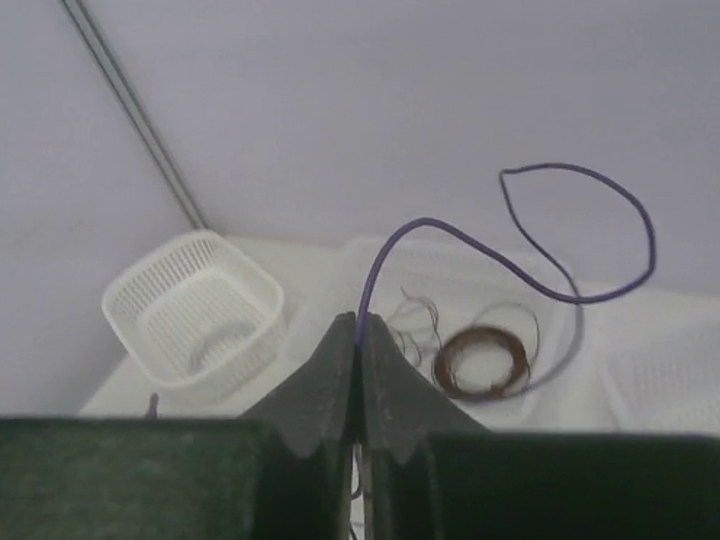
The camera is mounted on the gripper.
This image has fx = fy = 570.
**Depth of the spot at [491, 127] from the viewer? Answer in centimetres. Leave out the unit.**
74.2

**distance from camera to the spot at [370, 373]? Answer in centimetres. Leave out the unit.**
10.1

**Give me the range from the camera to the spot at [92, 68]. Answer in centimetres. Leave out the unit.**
94.1

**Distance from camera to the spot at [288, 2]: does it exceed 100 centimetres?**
No

